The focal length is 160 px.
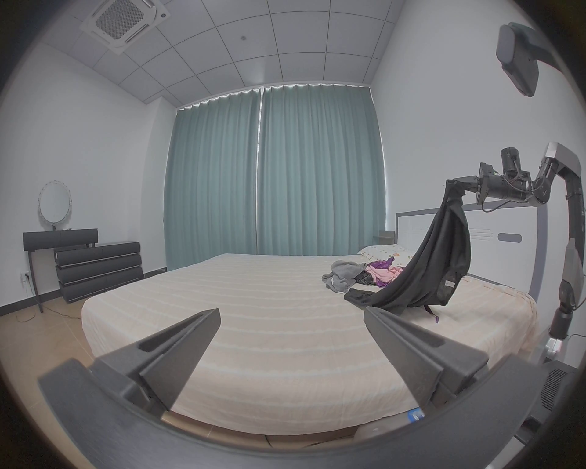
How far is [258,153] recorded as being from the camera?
1.973m

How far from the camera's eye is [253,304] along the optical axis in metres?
0.593

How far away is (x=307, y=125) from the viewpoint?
1.897 m

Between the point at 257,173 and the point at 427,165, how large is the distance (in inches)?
74.27

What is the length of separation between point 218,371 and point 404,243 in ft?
5.729

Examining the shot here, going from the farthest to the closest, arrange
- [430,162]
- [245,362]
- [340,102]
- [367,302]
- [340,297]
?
[340,102], [430,162], [340,297], [367,302], [245,362]

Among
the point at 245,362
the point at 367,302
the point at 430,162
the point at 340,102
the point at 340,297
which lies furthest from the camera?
the point at 340,102

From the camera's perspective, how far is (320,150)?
1.909 meters

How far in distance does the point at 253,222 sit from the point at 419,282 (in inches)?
75.01

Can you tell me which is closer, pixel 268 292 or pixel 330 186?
pixel 268 292

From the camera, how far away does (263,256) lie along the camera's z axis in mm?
1629

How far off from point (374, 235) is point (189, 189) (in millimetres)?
2715

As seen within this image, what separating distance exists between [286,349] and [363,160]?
221.1cm

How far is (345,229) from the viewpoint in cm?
195.5

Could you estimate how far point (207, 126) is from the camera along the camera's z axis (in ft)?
6.592

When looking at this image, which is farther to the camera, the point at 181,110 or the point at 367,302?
the point at 181,110

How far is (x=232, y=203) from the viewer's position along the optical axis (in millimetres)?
2043

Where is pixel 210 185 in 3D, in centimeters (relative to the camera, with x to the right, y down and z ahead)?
(-116.6, -69.5, 205.1)

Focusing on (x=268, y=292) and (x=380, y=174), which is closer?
(x=268, y=292)

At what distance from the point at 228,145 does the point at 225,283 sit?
80.17 inches

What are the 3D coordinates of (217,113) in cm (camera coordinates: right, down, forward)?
(-119.9, -193.3, 198.6)

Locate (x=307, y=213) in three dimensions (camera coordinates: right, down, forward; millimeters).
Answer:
(193, -268, 1978)

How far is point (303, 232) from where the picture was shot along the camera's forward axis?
199.8 cm
